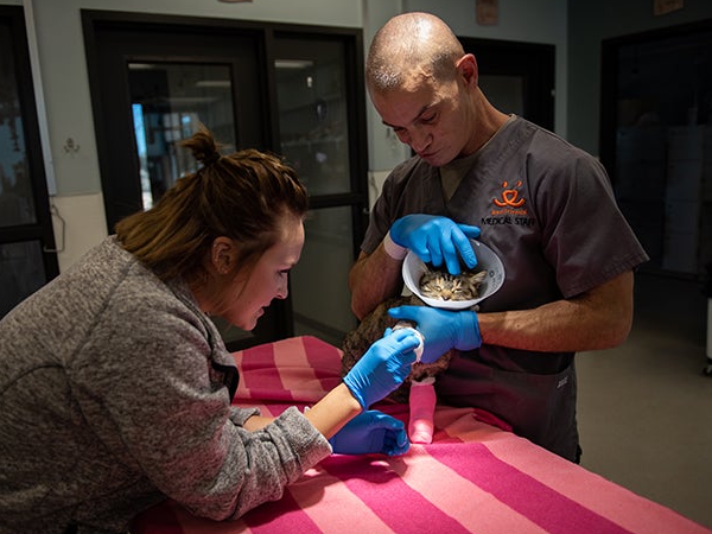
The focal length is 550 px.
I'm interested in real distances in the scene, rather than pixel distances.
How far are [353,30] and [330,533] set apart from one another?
112 inches

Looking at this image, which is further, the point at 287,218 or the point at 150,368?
the point at 287,218

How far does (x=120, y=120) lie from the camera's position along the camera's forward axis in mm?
2659

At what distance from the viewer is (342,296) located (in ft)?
11.9

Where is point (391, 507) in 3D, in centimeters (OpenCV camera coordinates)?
(6, 41, 96)

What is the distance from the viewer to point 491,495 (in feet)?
3.22

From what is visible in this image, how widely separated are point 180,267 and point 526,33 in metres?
3.58

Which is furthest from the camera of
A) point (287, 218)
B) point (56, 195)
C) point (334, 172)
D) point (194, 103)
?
point (334, 172)

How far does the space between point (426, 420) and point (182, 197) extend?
28.0 inches

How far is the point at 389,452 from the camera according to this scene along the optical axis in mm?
1128

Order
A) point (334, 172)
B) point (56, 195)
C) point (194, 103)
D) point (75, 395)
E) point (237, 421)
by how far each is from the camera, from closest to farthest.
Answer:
1. point (75, 395)
2. point (237, 421)
3. point (56, 195)
4. point (194, 103)
5. point (334, 172)

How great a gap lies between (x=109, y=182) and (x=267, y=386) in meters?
1.60

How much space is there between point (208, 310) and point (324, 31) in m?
2.47

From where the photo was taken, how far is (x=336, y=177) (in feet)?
11.2

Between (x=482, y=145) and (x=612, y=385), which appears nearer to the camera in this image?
(x=482, y=145)

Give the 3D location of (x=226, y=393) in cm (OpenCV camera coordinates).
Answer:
(-21, 21, 90)

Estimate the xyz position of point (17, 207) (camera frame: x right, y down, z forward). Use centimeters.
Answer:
(-158, -28, 250)

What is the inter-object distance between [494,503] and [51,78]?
2467 mm

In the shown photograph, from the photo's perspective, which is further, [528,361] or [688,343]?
[688,343]

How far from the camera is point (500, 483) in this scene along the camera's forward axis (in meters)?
1.01

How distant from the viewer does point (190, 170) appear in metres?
2.92

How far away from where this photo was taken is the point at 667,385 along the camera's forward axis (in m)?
3.18

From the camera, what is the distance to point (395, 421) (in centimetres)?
113
